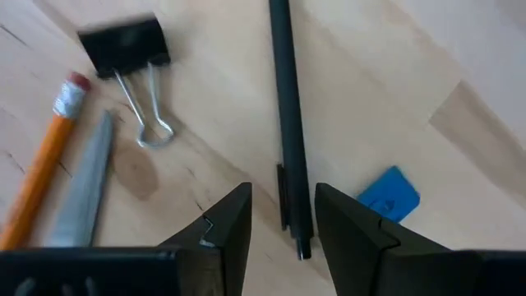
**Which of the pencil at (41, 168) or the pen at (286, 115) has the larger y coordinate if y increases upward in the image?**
the pen

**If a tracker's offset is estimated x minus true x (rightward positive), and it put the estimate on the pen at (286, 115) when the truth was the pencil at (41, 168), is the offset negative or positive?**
positive

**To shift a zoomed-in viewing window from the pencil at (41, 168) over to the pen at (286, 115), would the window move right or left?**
right

